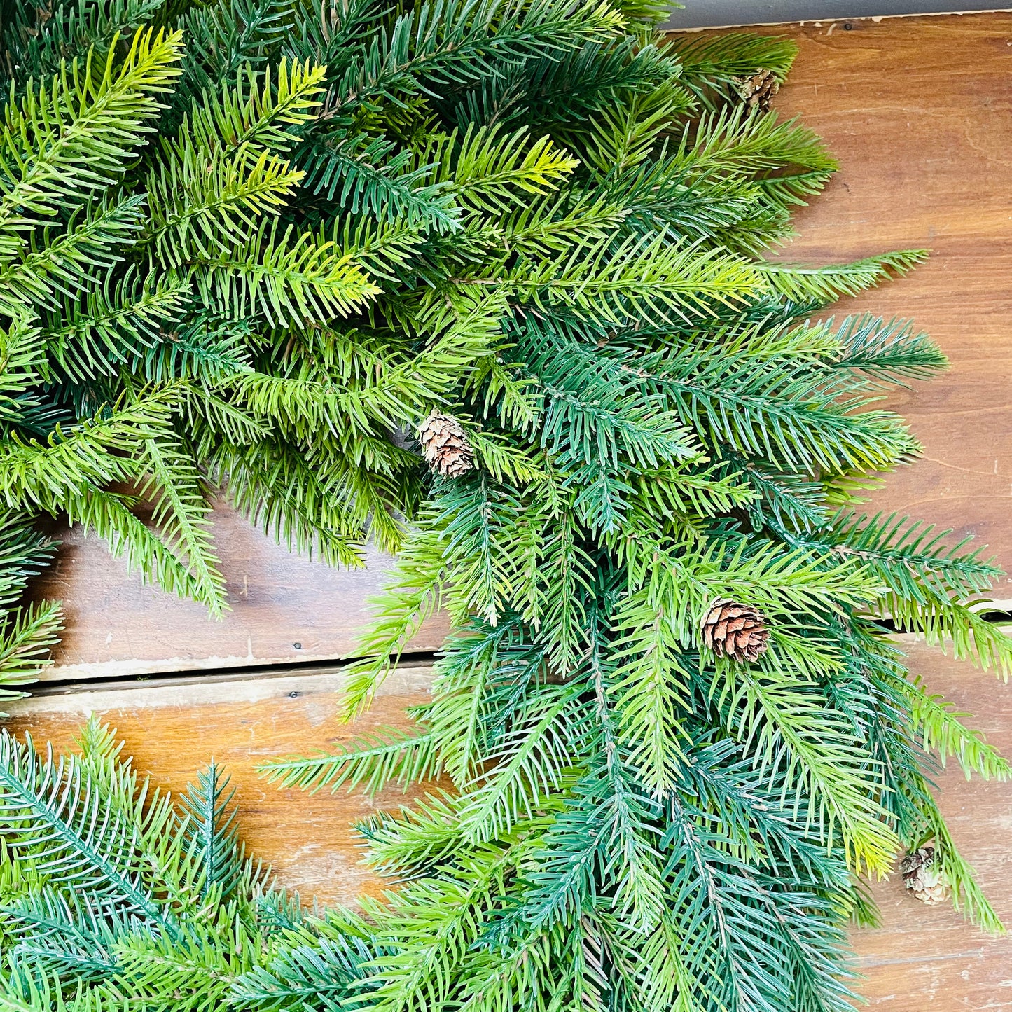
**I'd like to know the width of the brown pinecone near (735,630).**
26 mm

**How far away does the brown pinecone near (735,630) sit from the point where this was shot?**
420 mm

